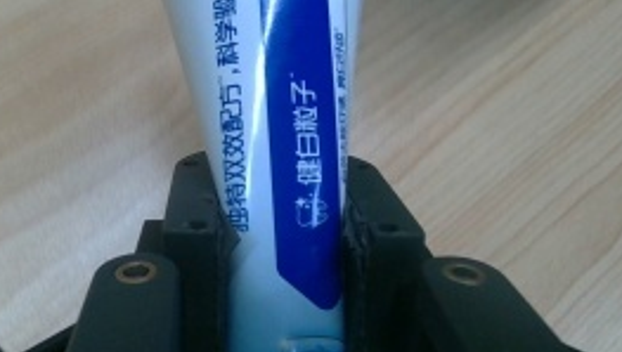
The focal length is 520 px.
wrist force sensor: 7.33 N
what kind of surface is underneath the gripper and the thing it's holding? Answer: a light wood-grain surface
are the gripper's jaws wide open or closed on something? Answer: closed on something
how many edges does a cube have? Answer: 12 edges
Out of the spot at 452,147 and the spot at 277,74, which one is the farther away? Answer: My answer is the spot at 452,147.
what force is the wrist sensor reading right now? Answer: 7.33 N
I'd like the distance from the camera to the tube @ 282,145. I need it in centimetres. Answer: 8.7 centimeters from the camera.
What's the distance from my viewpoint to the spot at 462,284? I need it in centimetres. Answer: Its depth is about 7.7 centimeters.
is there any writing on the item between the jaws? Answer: yes, there are chinese characters printed on it.
